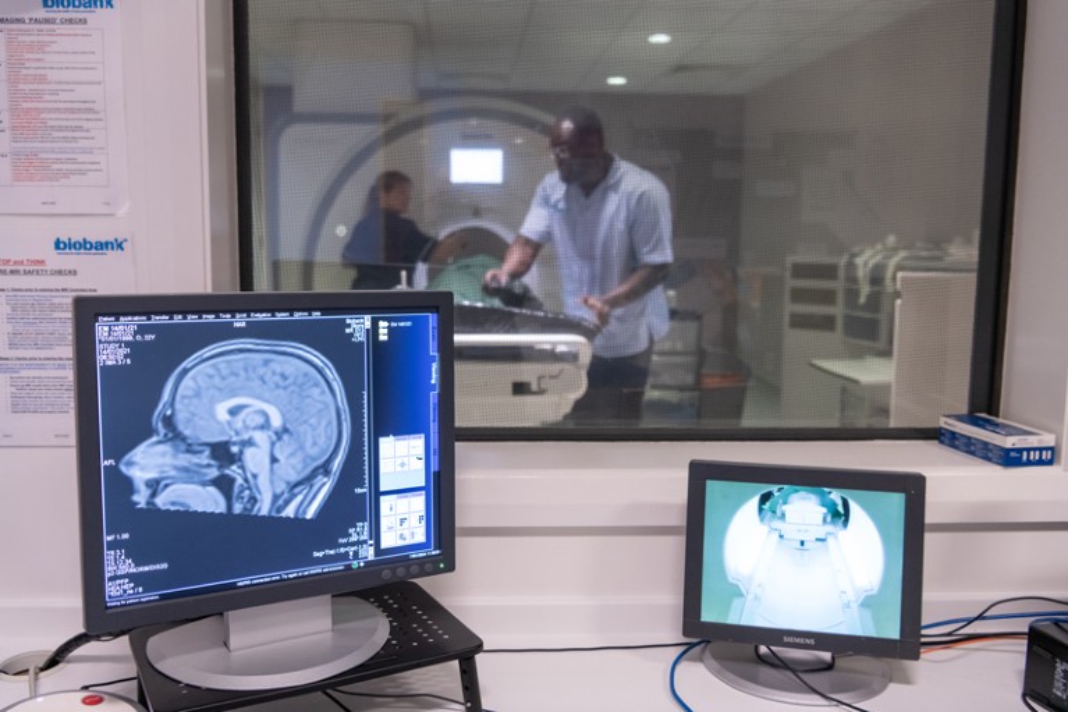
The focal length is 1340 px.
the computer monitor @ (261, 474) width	0.49 metres
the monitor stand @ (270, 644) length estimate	0.28 metres
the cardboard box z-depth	1.92 metres
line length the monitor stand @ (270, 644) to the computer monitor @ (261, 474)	0.21 metres
